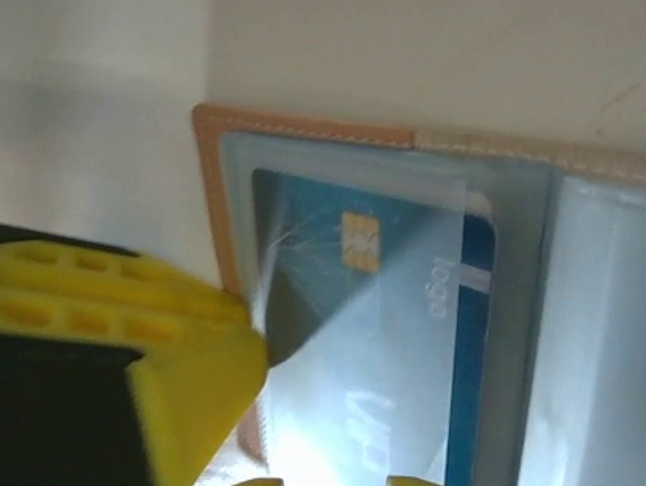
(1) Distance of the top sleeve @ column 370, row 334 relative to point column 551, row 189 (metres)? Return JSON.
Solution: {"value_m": 0.045}
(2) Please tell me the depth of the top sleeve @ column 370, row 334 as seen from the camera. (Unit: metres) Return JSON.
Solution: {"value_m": 0.124}
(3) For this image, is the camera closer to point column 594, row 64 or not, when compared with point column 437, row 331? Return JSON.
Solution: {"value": true}
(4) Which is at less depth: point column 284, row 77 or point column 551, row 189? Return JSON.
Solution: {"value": "point column 551, row 189"}
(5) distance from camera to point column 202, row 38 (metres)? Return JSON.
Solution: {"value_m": 0.143}
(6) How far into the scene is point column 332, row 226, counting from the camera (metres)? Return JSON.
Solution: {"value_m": 0.123}
